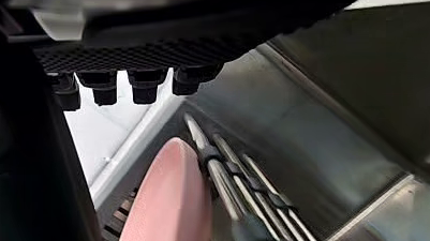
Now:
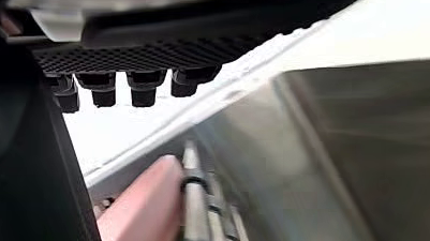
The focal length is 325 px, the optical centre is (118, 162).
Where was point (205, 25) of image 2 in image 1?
on the gripper
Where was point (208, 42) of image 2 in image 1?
on the gripper
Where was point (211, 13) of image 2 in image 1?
on the gripper
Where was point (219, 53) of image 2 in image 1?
on the gripper
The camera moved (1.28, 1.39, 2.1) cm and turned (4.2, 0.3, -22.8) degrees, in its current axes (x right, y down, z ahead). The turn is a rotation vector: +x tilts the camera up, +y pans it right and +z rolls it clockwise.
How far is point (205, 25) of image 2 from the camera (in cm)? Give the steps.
Match in image 1: it moves with the camera, so can't triangulate
Depth ≈ 6.6 cm
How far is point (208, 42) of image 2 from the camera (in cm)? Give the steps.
Match in image 1: it moves with the camera, so can't triangulate
Depth ≈ 7.4 cm
